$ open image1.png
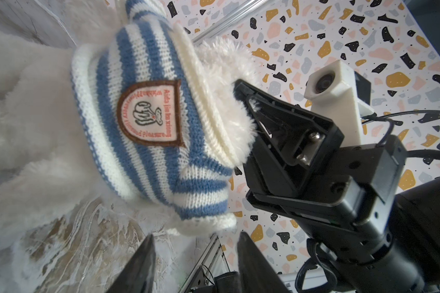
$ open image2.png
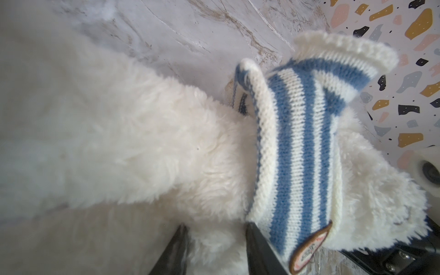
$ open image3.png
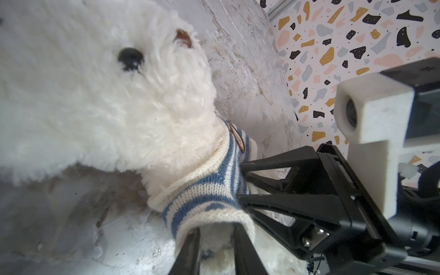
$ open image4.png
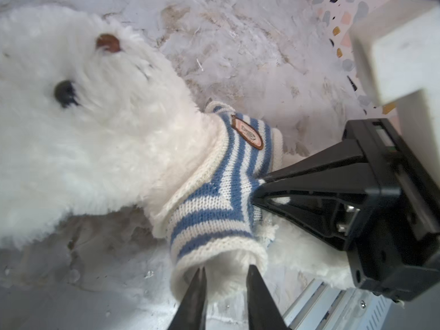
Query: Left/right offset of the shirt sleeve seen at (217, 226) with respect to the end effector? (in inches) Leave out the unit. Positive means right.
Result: -0.2
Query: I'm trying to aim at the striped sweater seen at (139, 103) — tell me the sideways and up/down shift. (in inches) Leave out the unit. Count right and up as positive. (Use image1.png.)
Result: (-1.1, 2.6)
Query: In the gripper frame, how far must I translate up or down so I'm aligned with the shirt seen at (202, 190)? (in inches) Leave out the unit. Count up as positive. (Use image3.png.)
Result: 0.5
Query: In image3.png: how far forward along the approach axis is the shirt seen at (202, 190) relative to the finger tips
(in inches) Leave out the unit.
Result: 0.9
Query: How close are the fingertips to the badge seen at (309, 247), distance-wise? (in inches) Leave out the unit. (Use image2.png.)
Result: 2.4
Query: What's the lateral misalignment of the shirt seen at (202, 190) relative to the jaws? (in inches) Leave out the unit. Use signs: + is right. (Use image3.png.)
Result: -0.4
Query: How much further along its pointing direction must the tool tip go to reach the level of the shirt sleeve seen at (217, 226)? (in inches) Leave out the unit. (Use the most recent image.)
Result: 0.9
